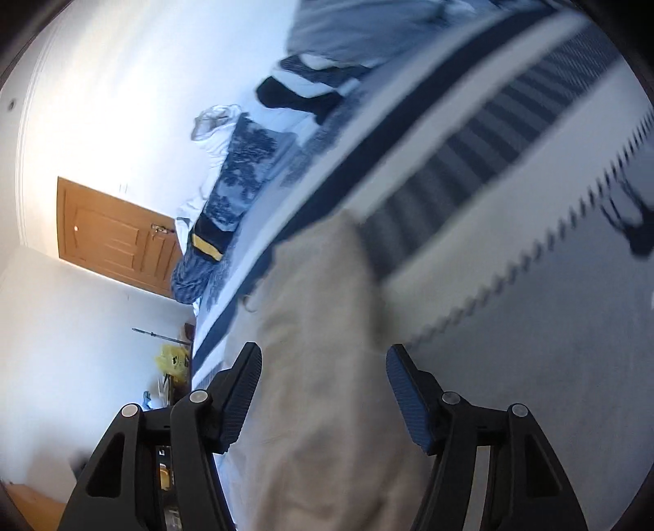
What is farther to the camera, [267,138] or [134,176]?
[134,176]

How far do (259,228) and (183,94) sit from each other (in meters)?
1.397

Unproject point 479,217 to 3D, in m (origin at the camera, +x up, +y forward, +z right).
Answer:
(0.049, 0.161, 0.119)

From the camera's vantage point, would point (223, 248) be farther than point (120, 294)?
No

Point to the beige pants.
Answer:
(327, 327)

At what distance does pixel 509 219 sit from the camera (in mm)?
140

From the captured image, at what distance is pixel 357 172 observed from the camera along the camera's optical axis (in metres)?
0.319

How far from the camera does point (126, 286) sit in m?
2.010

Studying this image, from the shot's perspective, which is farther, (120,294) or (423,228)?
(120,294)

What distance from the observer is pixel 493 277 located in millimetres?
142

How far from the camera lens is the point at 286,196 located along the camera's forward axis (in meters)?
0.511

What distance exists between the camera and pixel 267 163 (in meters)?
0.679

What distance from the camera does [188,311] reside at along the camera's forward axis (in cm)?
238.5

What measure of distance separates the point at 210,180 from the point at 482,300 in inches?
48.44

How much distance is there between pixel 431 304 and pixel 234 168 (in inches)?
30.60

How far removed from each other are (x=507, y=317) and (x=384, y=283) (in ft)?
0.382

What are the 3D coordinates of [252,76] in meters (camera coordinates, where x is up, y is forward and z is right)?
(1.279, 1.126, -0.448)

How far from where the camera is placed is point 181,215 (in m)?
1.141
